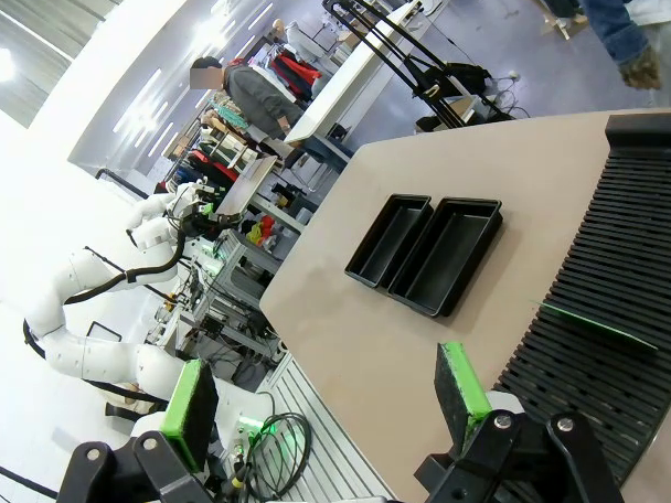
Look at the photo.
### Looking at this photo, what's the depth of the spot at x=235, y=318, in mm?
3098 mm.

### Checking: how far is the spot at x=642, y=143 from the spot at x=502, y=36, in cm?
I get 315 cm.

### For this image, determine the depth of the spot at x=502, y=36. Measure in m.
It's 2.82 m away.

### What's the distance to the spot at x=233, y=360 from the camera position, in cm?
About 332 cm.

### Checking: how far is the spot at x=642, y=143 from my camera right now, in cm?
The depth is 36 cm.

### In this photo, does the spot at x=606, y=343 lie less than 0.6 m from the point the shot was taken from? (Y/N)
Y.

